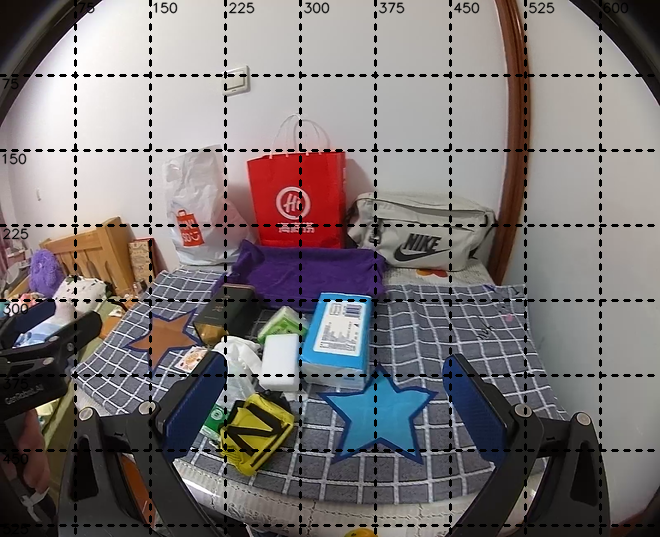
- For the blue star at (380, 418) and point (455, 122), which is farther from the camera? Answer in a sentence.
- The more distant is point (455, 122).
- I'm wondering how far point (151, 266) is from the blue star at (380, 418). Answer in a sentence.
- It's about 101.7 centimetres.
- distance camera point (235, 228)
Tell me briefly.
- 62.8 centimetres, roughly.
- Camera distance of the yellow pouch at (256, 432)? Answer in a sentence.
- That's 26.5 centimetres.
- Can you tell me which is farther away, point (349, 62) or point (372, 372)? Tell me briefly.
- Point (349, 62).
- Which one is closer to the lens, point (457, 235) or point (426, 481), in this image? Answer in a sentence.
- Point (426, 481) is nearer the lens.
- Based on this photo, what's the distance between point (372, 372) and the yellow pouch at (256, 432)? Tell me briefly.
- Somewhere around 19.5 centimetres.
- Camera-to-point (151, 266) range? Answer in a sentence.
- It's 85.2 centimetres away.
